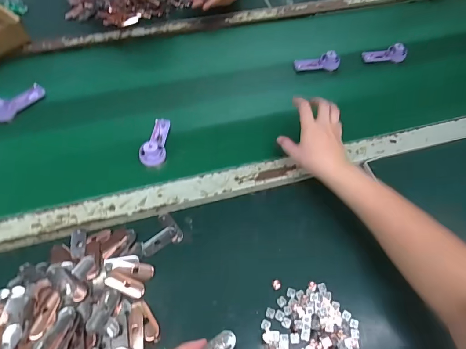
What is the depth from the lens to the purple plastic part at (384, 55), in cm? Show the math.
Opposite edges: (363, 62), (407, 50)
Real size across the view: about 9.6 cm
Size in the image = sqrt((407 - 363)^2 + (62 - 50)^2) = 46 px
Focal length: about 340 px
Depth = focal length * real size / size in the image = 340 * 9.6 / 46 = 71.0 cm
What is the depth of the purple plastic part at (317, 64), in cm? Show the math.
Opposite edges: (295, 70), (340, 58)
Real size across the view: about 9.7 cm
Size in the image = sqrt((340 - 295)^2 + (70 - 58)^2) = 47 px
Depth = focal length * real size / size in the image = 340 * 9.7 / 47 = 70.2 cm
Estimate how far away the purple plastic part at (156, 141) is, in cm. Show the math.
Opposite edges: (157, 118), (150, 167)
Real size across the view: about 8.3 cm
Size in the image = sqrt((157 - 150)^2 + (167 - 118)^2) = 49 px
Depth = focal length * real size / size in the image = 340 * 8.3 / 49 = 57.6 cm
